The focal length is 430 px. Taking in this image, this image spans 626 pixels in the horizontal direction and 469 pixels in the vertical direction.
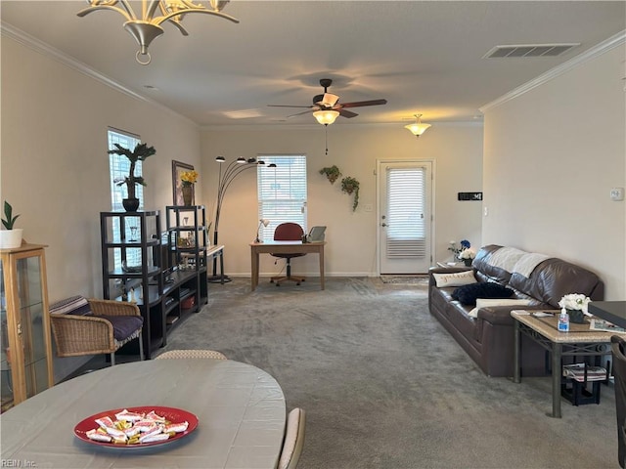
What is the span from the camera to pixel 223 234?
783 centimetres

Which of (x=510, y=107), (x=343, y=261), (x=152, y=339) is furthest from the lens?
(x=343, y=261)

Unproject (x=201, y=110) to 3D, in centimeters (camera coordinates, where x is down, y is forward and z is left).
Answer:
(-176, 616, 159)

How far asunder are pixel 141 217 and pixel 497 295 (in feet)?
11.1

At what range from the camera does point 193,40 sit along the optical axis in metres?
3.29

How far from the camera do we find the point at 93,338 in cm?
318

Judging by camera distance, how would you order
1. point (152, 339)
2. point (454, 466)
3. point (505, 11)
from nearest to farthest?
1. point (454, 466)
2. point (505, 11)
3. point (152, 339)

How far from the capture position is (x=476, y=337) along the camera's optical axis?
3.64 m

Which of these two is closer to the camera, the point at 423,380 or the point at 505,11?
the point at 505,11

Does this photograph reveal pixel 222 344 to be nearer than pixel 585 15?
No

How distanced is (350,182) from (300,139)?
1167 millimetres

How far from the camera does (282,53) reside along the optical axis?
362 cm

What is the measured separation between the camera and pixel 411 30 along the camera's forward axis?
10.3ft

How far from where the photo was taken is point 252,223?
7789 mm

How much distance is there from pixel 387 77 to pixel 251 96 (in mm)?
1691

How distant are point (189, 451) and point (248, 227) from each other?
656 centimetres

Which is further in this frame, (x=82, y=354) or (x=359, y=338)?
(x=359, y=338)

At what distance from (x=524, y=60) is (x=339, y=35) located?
1833 mm

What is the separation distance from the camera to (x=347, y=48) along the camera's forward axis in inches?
138

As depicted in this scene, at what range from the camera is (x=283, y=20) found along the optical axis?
2926 mm

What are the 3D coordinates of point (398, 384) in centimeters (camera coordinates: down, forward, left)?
(116, 335, -66)

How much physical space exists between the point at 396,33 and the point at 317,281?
485 cm

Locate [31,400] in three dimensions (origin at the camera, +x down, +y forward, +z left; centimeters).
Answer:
(64, 168, 109)
